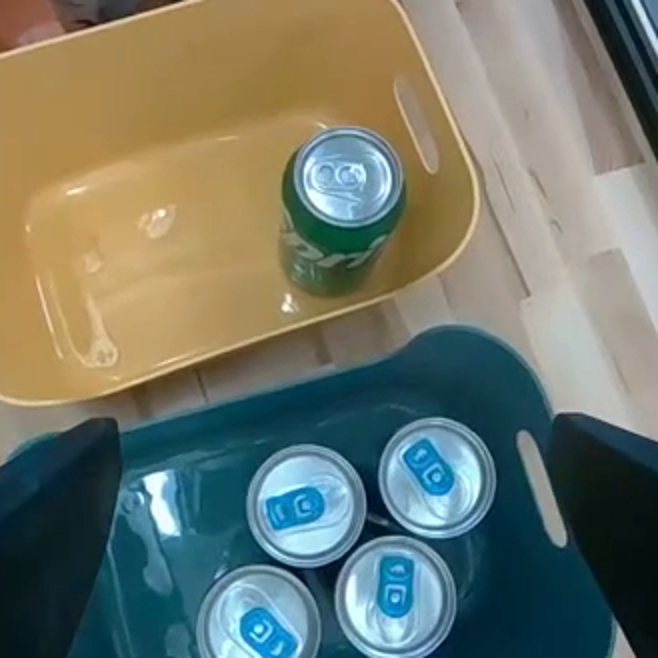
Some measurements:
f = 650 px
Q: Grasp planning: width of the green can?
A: 58 millimetres wide.
